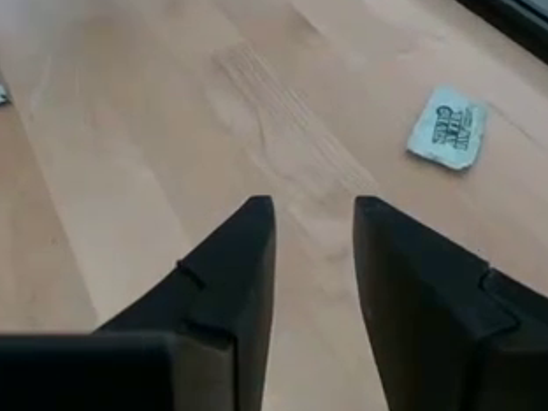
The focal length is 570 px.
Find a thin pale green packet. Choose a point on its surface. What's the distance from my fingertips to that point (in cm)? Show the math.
Where the fingertips would meet: at (311, 218), depth ≈ 10.9 cm
Thin pale green packet: at (447, 137), depth ≈ 29.8 cm
Ahead = object depth − fingertip depth = 29.8 − 10.9 = 18.9 cm
Right of the fingertips ≈ 9.0 cm
Down from the fingertips ≈ -1.0 cm
Total distance = √(ahead² + right² + down²) = √(18.9² + 9.0² + (-1.0)²) = 21.0 cm
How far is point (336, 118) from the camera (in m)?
0.307
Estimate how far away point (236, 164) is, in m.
0.279
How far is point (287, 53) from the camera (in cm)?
34.7
